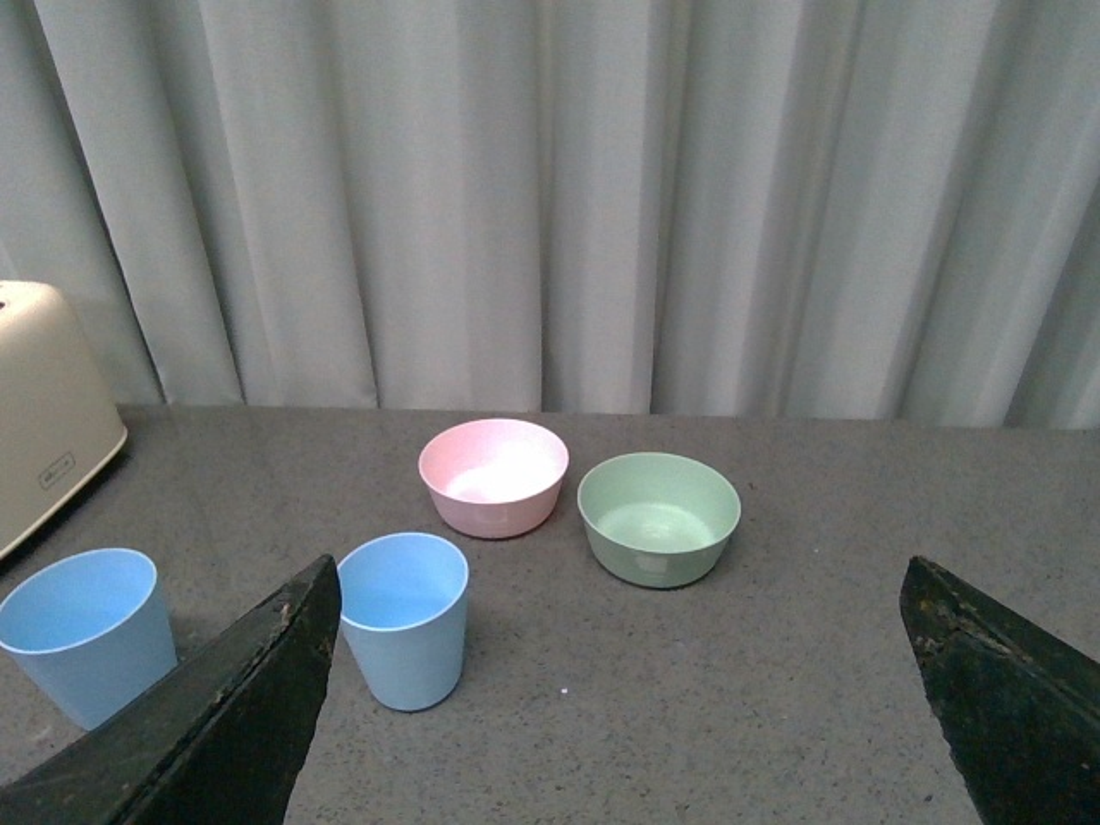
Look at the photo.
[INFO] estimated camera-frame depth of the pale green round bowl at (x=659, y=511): 21.8 inches
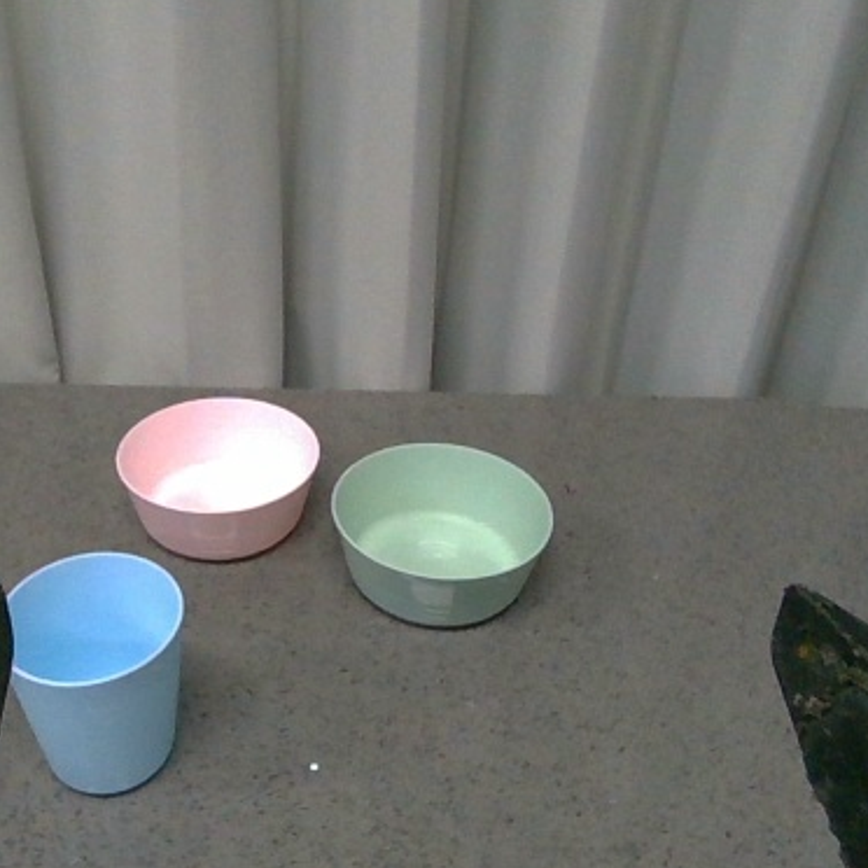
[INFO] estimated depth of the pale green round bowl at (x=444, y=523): 21.8 inches
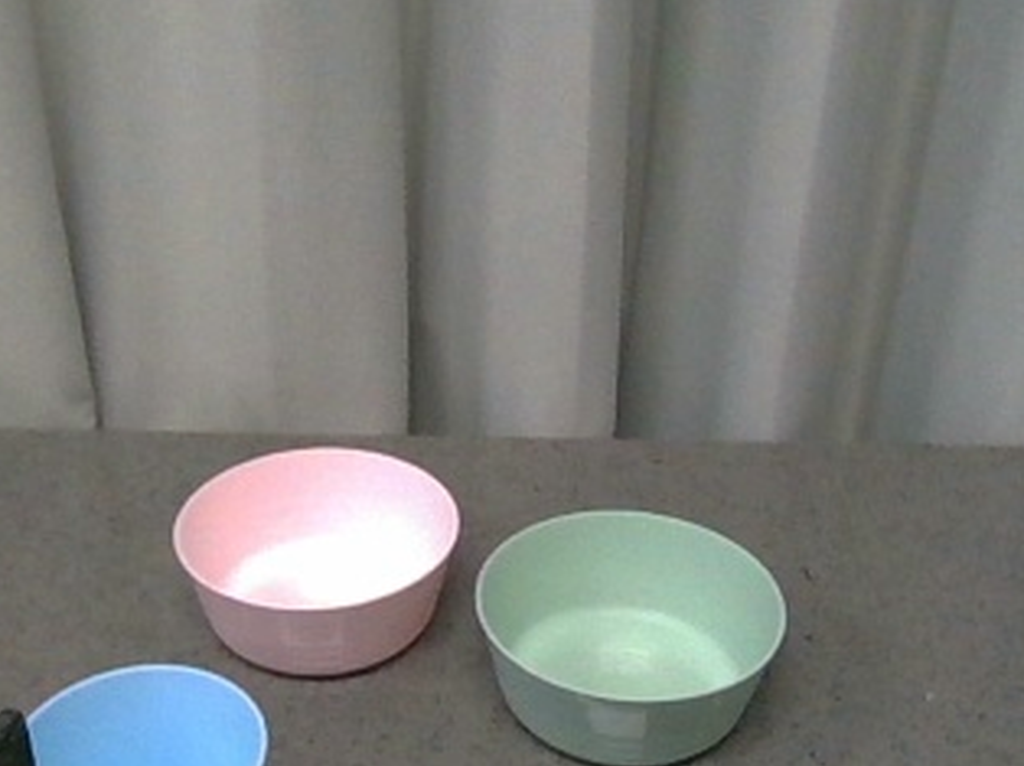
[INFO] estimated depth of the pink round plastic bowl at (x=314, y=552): 23.7 inches
